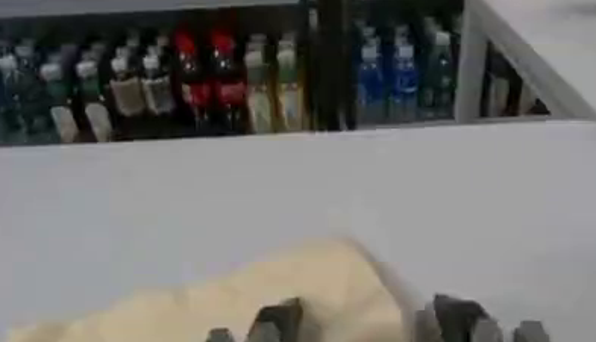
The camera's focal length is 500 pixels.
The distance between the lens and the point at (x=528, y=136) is 34.7cm.
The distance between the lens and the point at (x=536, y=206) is 27.9cm.
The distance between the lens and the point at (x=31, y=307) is 24.8cm.
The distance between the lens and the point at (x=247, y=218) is 29.2cm.
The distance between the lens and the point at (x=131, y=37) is 128.1cm.
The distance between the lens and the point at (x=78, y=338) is 22.9cm.
